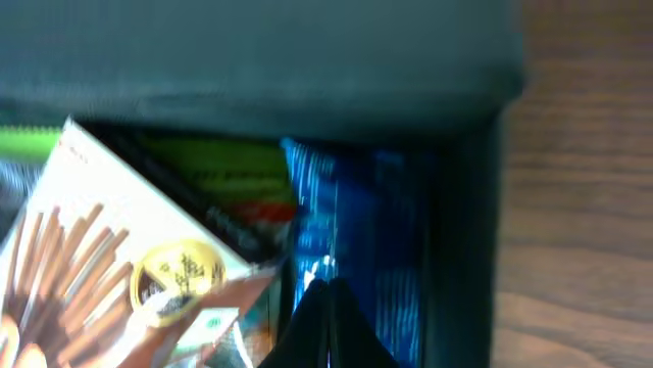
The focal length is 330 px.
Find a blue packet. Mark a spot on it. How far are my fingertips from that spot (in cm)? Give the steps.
Where the fingertips would meet: at (322, 304), depth ≈ 9.5 cm
Blue packet: at (361, 209), depth ≈ 11.8 cm
Ahead = object depth - fingertip depth = 11.8 - 9.5 = 2.3 cm
Right of the fingertips ≈ 1.4 cm
Down from the fingertips ≈ -2.5 cm
Total distance = sqrt(ahead^2 + right^2 + down^2) = sqrt(2.3^2 + 1.4^2 + (-2.5)^2) = 3.7 cm
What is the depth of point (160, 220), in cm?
10.1
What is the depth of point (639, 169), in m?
0.13
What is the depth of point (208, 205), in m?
0.11
